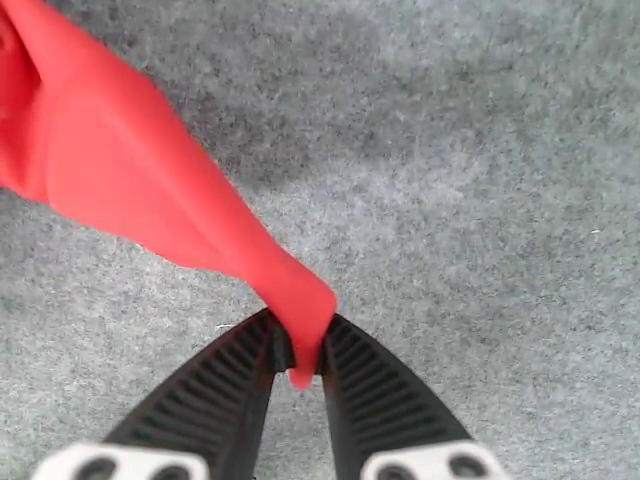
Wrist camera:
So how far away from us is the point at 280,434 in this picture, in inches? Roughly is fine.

10 in

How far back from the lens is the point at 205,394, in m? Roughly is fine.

0.09 m

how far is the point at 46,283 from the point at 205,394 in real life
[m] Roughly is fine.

0.17 m

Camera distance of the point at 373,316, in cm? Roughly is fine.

23 cm

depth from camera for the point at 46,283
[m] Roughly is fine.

0.22 m

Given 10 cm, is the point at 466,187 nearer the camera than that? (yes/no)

no

